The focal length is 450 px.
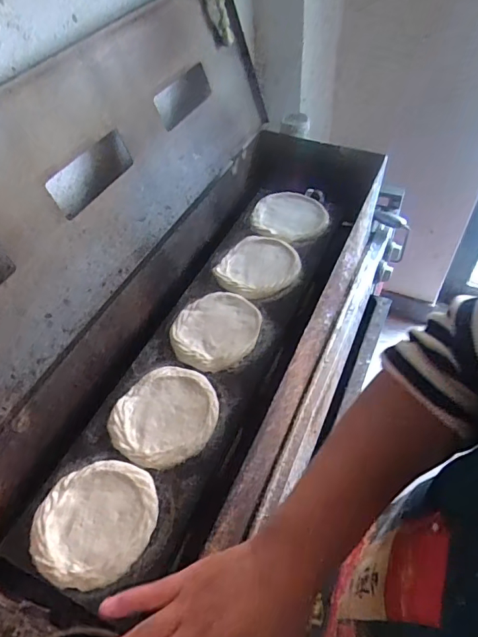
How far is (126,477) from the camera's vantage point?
54.5 centimetres

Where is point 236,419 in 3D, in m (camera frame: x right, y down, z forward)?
(-0.003, 0.135, 0.601)

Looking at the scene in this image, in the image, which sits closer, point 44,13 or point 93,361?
point 44,13

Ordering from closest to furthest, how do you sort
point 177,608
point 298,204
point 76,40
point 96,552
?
point 177,608 < point 96,552 < point 76,40 < point 298,204

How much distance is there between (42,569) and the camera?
1.591 feet

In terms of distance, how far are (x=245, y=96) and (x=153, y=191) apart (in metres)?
0.32

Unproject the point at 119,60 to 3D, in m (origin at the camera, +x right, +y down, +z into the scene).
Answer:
(-0.162, -0.352, 0.611)

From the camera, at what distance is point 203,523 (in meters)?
0.52

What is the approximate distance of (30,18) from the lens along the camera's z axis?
1.655 feet

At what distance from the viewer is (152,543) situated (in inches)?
19.79

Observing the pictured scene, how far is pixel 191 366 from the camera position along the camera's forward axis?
0.66 m

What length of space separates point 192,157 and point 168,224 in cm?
13.7

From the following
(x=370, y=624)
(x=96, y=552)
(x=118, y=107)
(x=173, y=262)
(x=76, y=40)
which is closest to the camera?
(x=370, y=624)

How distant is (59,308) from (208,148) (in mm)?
414

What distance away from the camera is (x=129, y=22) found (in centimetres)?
62.8

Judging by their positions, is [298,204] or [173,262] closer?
[173,262]

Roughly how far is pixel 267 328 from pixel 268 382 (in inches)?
3.72

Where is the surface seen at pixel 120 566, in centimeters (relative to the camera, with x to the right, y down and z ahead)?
(-12.9, 27.0, 48.7)

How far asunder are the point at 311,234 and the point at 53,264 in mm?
471

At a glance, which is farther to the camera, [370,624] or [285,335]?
[285,335]

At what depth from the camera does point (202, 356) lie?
2.163 feet

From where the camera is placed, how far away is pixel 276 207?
90.6 cm

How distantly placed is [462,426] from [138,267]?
1.704 feet
